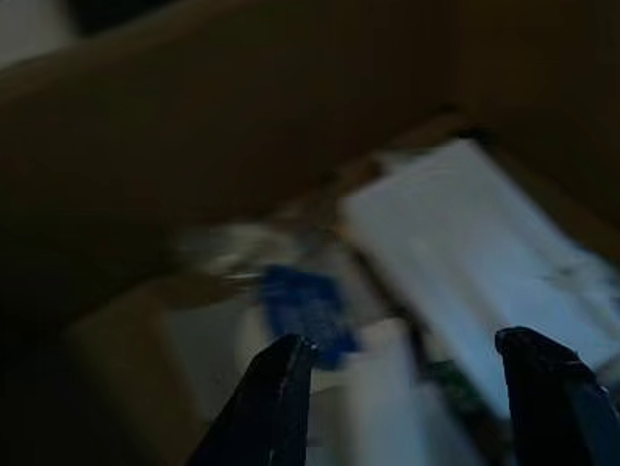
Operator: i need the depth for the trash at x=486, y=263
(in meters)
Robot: 0.385 m
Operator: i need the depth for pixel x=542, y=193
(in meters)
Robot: 0.490 m
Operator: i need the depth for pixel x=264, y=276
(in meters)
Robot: 0.379 m
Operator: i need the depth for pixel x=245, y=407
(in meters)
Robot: 0.084 m
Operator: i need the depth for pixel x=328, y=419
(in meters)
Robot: 0.358 m
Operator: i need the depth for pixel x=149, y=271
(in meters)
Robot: 0.438 m
